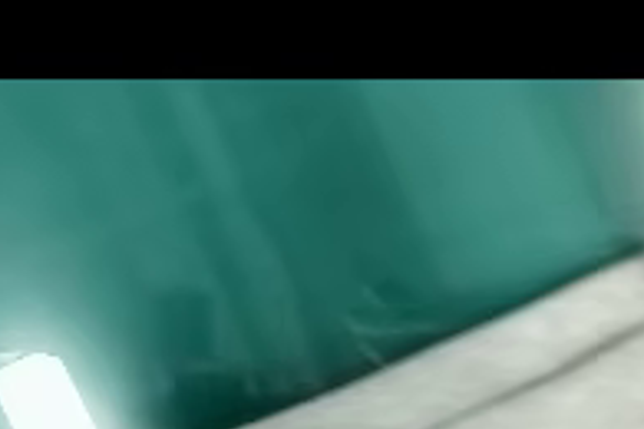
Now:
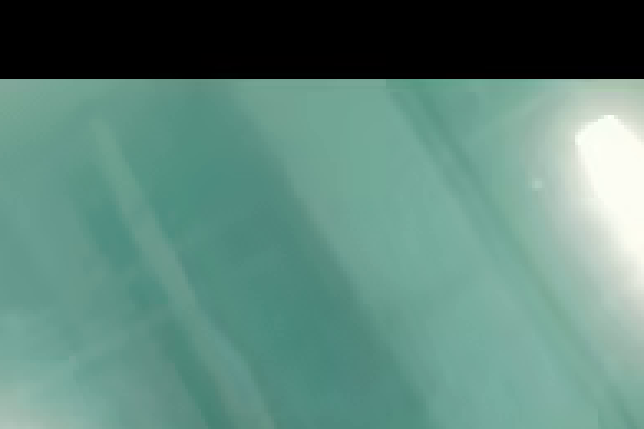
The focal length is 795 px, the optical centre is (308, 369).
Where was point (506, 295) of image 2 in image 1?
out of view
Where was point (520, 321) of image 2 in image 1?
out of view
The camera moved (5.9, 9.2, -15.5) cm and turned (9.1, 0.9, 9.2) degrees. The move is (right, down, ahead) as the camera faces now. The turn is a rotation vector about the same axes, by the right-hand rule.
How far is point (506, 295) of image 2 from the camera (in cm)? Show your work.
In image 1: out of view, so can't triangulate
Estimated depth ≈ 47.7 cm
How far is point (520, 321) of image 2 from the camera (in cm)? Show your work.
In image 1: out of view, so can't triangulate
Estimated depth ≈ 47.5 cm
